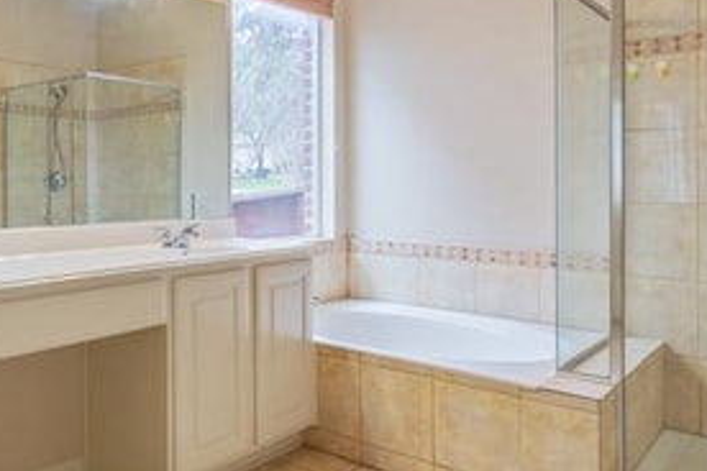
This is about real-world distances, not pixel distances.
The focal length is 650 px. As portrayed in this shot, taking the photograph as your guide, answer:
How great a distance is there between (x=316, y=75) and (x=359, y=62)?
0.25m

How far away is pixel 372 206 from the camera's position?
3.56m

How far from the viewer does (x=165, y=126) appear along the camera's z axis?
2570 mm

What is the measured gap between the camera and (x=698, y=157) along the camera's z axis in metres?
2.66

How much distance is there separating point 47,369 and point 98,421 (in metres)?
0.26

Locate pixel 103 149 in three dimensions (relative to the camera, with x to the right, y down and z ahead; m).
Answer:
(-0.94, -0.32, 2.32)

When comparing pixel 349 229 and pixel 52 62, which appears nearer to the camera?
pixel 52 62

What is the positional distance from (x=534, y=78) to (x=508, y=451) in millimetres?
1631

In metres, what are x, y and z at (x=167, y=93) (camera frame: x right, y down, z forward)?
(-0.77, -0.59, 2.57)

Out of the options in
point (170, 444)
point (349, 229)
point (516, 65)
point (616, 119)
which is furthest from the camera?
point (349, 229)

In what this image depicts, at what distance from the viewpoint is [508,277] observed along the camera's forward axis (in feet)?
10.4

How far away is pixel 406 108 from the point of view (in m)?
3.39

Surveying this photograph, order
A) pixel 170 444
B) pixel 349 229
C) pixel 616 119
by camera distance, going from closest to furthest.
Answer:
pixel 170 444 < pixel 616 119 < pixel 349 229

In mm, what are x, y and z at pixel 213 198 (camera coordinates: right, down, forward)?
(-630, -171, 2816)

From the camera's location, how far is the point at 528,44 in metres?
3.03

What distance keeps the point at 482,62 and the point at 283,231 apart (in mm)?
1310

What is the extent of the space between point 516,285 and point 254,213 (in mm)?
1280

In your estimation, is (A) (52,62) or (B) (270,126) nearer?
(A) (52,62)

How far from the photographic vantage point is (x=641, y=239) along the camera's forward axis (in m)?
2.60

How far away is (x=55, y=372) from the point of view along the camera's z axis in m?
2.23

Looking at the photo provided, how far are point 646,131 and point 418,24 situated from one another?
125 centimetres

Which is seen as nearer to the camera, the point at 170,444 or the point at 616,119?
the point at 170,444

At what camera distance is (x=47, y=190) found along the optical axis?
2.12m
